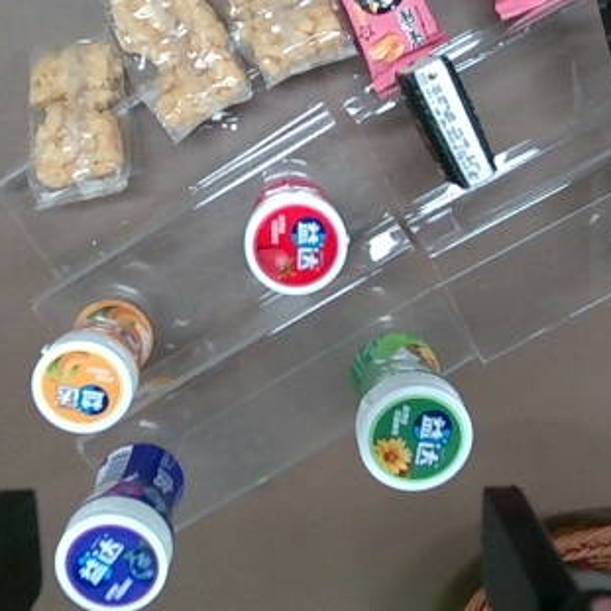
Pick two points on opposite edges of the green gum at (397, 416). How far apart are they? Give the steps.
Actual size ≈ 5.1 cm
Edges: (356, 434), (455, 391)
Size in pixels = sqrt((455 - 356)^2 + (434 - 391)^2) = 108 px
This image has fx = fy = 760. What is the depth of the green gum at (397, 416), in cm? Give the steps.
Distance from the camera = focal length * actual size / size in pixels = 760 * 5.1 / 108 = 35.9 cm
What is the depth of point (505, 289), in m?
0.585
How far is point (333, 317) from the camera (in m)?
0.585
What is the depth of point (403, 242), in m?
0.570
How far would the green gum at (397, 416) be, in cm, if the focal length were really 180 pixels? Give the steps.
Distance from the camera = focal length * actual size / size in pixels = 180 * 5.1 / 108 = 8.5 cm
